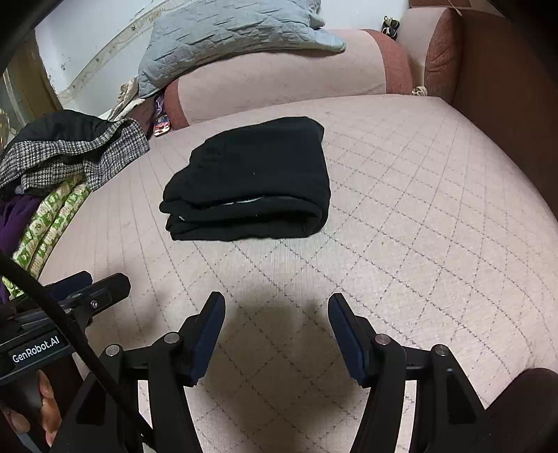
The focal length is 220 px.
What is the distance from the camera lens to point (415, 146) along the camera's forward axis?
251mm

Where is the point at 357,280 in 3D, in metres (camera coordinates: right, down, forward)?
(0.065, 0.032, 0.160)

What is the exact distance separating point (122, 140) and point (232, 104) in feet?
1.21

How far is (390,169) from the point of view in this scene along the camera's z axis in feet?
0.76

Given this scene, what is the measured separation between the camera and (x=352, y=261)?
0.17m

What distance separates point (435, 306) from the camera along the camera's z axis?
4.89 inches

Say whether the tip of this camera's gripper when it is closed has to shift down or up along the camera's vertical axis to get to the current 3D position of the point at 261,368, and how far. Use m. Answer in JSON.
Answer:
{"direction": "down", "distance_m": 0.056}

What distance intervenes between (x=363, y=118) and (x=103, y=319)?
1.698 feet

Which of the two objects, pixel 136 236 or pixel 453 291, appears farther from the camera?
pixel 136 236

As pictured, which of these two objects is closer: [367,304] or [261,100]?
[367,304]

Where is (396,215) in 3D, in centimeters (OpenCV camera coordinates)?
(11.9, -2.5, 18.7)

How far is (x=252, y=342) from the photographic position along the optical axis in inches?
5.84

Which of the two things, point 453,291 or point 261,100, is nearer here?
point 453,291

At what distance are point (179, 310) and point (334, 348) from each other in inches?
5.45

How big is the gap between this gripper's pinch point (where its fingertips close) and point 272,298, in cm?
4.1

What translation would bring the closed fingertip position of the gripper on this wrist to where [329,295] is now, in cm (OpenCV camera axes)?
(4.1, 0.6, 2.9)

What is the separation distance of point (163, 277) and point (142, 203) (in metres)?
0.19

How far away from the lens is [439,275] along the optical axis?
136mm

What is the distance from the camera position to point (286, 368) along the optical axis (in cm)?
13.2

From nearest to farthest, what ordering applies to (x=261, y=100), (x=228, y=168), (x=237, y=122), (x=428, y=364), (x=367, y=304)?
(x=428, y=364) → (x=367, y=304) → (x=228, y=168) → (x=237, y=122) → (x=261, y=100)

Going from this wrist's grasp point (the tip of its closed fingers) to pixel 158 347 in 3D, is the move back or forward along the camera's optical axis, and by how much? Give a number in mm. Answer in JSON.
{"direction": "back", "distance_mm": 62}

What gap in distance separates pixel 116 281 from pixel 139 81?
0.75m

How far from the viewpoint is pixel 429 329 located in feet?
0.38

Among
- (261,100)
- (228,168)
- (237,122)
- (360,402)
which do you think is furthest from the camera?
(261,100)

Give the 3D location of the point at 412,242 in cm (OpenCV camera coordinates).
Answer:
(12.2, 0.2, 16.4)

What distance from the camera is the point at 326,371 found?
124 millimetres

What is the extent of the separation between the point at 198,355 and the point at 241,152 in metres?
0.23
